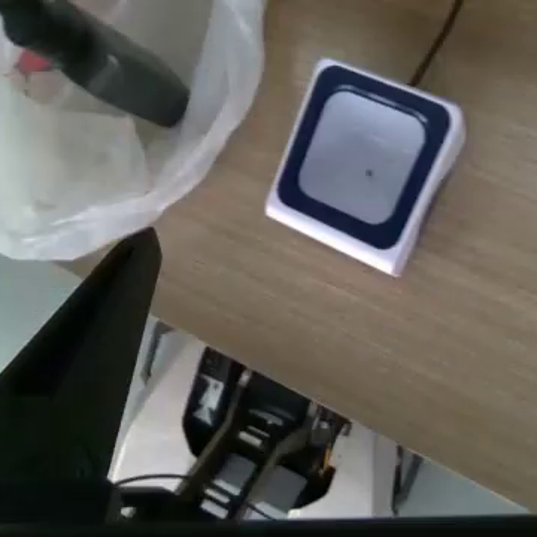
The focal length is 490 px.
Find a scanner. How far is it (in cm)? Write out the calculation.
Pixel: (366, 164)
Opposite edges: (329, 246), (399, 83)
Size in the image = sqrt((399 - 329)^2 + (246 - 83)^2) = 177 px
Real size: about 9.9 cm
Depth = focal length * real size / size in the image = 490 * 9.9 / 177 = 27.4 cm
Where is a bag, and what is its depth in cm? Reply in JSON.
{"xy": [58, 164], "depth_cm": 38.9}
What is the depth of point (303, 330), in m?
0.35
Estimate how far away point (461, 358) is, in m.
0.32
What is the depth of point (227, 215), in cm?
37.0
